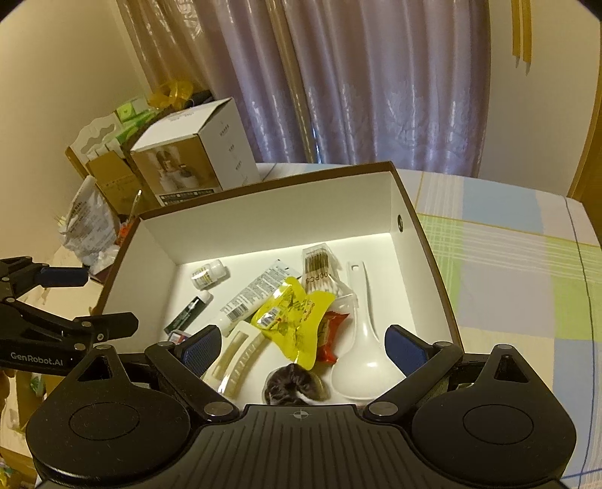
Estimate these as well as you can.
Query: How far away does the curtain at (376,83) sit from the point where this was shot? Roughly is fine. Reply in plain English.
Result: 1074 mm from the camera.
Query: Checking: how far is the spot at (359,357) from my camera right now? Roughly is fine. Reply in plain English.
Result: Looks like 283 mm.
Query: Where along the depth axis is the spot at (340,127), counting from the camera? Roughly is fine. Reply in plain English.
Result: Looks like 1309 mm.
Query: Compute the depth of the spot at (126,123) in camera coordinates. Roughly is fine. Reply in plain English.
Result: Maybe 1008 mm.
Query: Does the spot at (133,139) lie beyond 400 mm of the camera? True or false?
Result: true
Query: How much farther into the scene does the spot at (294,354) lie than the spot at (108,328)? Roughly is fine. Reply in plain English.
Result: Around 126 mm deeper.
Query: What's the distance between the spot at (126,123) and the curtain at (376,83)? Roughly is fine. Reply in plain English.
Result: Around 1165 mm, point to point.
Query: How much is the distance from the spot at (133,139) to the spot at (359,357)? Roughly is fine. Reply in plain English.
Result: Straight line: 1076 mm.
